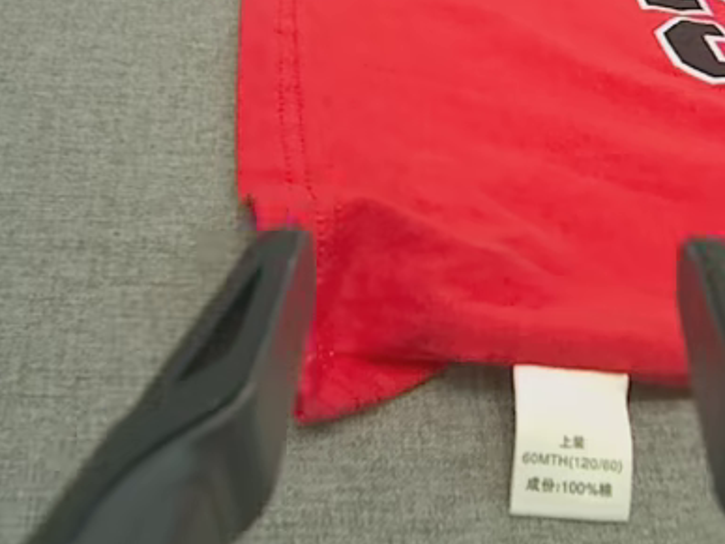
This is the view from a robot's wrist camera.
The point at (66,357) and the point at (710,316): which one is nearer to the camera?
point at (710,316)
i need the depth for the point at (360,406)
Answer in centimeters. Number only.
19.2
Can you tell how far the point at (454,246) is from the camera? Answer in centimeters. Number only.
20.0
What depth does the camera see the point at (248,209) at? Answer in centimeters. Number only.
22.8
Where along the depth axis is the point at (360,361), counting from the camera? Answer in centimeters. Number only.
19.9
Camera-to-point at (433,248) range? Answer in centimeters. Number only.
19.9
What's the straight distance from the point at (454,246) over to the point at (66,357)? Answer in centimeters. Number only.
8.4
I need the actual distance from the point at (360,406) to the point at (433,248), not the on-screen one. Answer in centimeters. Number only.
3.7
